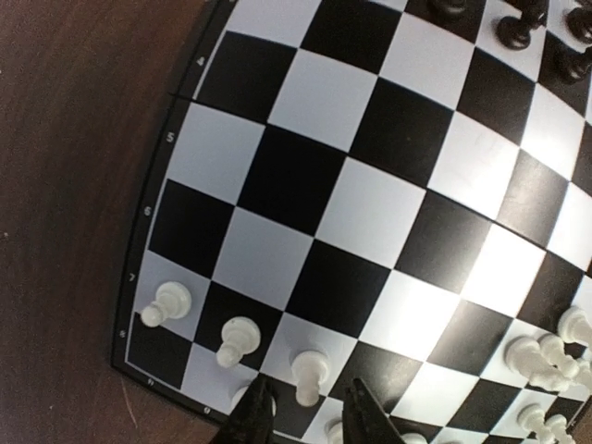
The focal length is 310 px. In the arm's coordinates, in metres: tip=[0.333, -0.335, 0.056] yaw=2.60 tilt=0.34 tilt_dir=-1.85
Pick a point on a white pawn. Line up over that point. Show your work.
White pawn: at (171, 304)
Spot straight below the gripper: (313, 357)
Error right in the image ≈ -0.055 m
Error up in the image ≈ 0.022 m
Image right, in the arm's axes = (cos(yaw), sin(yaw)) = (cos(2.60), sin(2.60)) = (-0.857, 0.516)
Image up, in the arm's axes = (-sin(yaw), cos(yaw)) = (-0.516, -0.857)
Move = error right × image right + error up × image up = -0.055 × (-0.857, 0.516) + 0.022 × (-0.516, -0.857) = (0.036, -0.047) m
Goal = tip + move = (0.333, -0.335) + (0.036, -0.047) = (0.369, -0.382) m
Distance to move = √(0.036² + (-0.047)²) = 0.059 m
Lined up to begin with (within 0.02 m)? 0.059 ≥ 0.02, so no
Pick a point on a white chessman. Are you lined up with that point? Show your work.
White chessman: at (524, 360)
Spot straight below the gripper: (313, 357)
Error right in the image ≈ 0.091 m
Error up in the image ≈ -0.002 m
Image right, in the arm's axes = (cos(yaw), sin(yaw)) = (cos(2.60), sin(2.60)) = (-0.857, 0.516)
Image up, in the arm's axes = (-sin(yaw), cos(yaw)) = (-0.516, -0.857)
Move = error right × image right + error up × image up = 0.091 × (-0.857, 0.516) + (-0.002) × (-0.516, -0.857) = (-0.077, 0.049) m
Goal = tip + move = (0.333, -0.335) + (-0.077, 0.049) = (0.256, -0.286) m
Distance to move = √((-0.077)² + 0.049²) = 0.091 m
Lined up (within 0.02 m)? 0.091 ≥ 0.02, so no
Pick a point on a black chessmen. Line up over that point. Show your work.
Black chessmen: at (514, 30)
Spot straight below the gripper: (313, 357)
Error right in the image ≈ 0.081 m
Error up in the image ≈ 0.133 m
Image right, in the arm's axes = (cos(yaw), sin(yaw)) = (cos(2.60), sin(2.60)) = (-0.857, 0.516)
Image up, in the arm's axes = (-sin(yaw), cos(yaw)) = (-0.516, -0.857)
Move = error right × image right + error up × image up = 0.081 × (-0.857, 0.516) + 0.133 × (-0.516, -0.857) = (-0.138, -0.072) m
Goal = tip + move = (0.333, -0.335) + (-0.138, -0.072) = (0.195, -0.407) m
Distance to move = √((-0.138)² + (-0.072)²) = 0.156 m
Lined up to begin with (within 0.02 m)? 0.156 ≥ 0.02, so no
